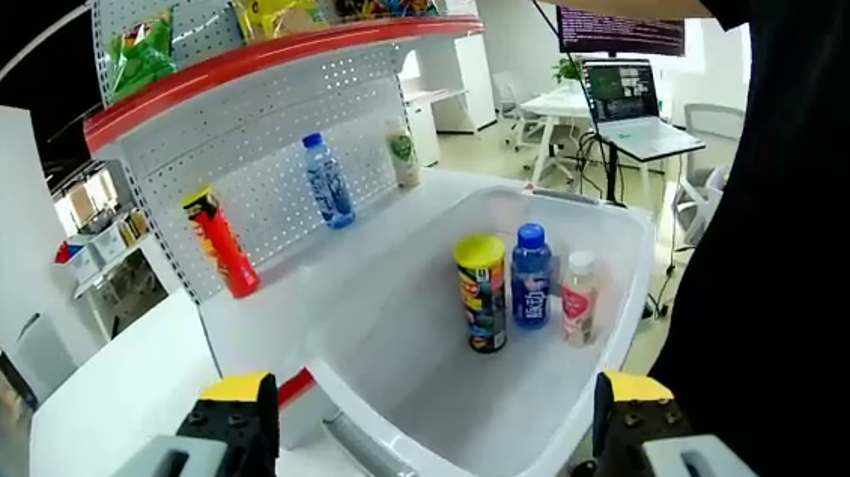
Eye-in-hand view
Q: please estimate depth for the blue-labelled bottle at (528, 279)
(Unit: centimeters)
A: 46.1 cm
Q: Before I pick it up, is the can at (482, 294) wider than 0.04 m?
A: yes
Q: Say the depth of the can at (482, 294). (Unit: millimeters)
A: 435 mm
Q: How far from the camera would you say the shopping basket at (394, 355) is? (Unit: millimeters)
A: 436 mm
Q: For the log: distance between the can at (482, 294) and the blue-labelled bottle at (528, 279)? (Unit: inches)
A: 3.2 in
